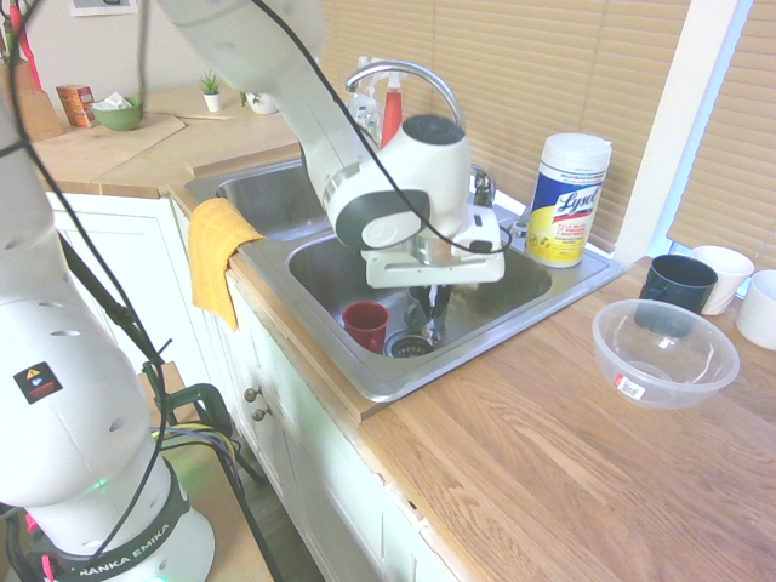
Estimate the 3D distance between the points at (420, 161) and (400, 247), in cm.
16.2
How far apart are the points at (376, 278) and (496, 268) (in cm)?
16.9
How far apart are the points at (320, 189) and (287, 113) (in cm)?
8.8
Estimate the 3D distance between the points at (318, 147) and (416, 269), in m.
0.213
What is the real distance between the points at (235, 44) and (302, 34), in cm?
5.1
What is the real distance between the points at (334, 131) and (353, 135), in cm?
2.3
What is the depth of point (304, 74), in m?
0.484
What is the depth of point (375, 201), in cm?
49.8
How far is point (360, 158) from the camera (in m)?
0.529
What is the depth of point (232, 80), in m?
0.374
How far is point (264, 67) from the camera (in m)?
0.361
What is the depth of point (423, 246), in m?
0.596
